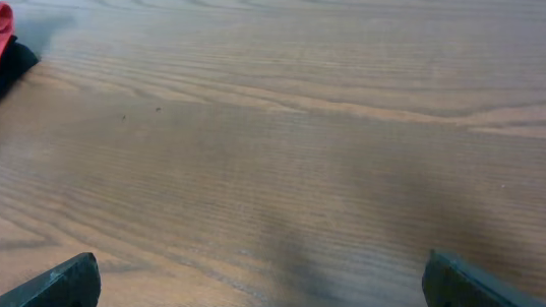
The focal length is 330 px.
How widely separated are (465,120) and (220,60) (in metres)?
0.268

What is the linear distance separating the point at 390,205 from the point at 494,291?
17.7 cm

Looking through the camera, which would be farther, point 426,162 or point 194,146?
point 194,146

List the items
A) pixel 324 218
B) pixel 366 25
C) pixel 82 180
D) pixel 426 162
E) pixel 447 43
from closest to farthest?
pixel 324 218
pixel 426 162
pixel 82 180
pixel 447 43
pixel 366 25

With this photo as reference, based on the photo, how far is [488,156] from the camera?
264mm

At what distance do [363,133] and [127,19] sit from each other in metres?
0.423

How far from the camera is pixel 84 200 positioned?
277 mm

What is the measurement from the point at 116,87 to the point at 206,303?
0.288 metres

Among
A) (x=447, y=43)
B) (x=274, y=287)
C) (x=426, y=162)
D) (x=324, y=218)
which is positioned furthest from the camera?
(x=447, y=43)

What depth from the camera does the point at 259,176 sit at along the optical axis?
27.5 cm

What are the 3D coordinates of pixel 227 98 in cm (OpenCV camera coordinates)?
(-4.9, -5.9, 34.9)

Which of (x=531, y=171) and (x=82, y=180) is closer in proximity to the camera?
(x=531, y=171)

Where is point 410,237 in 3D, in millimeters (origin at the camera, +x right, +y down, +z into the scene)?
(93, 57, 226)

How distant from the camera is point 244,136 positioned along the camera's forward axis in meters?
0.308

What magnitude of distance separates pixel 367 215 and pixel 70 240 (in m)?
0.230

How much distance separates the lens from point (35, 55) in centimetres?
46.2

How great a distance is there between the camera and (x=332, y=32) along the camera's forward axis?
1.355 feet

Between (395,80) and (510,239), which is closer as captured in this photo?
(510,239)

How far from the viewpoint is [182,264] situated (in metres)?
0.230

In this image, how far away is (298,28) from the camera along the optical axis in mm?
427

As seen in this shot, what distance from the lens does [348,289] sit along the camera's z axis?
0.208 meters

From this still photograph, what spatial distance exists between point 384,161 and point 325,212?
2.72 inches

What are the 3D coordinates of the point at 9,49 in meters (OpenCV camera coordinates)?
(-0.365, -0.145, 0.439)
